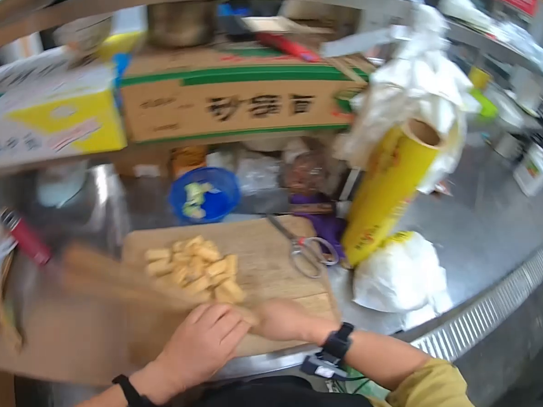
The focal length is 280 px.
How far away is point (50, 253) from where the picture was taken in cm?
56.6

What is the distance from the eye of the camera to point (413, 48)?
405 mm

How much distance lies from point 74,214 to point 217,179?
45.0 cm

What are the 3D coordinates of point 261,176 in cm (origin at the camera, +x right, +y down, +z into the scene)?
(-2.9, -7.7, 81.7)

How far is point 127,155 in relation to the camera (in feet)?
2.486

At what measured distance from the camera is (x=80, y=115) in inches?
14.84

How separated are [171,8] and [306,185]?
0.559m

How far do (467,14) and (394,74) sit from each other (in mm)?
299

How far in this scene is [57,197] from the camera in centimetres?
65.2

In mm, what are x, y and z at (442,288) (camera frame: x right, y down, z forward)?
(424, 216, 583)

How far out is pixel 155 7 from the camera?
43.5 cm

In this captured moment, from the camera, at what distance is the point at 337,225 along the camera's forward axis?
2.527 feet

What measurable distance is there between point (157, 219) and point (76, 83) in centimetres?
52.1

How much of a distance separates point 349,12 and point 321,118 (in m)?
0.398

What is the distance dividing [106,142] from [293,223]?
19.07 inches

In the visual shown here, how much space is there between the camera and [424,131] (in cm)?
39.8

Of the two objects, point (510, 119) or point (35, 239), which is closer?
point (35, 239)

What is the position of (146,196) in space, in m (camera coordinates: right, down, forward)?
(-0.389, -0.019, 0.823)

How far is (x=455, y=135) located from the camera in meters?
0.488
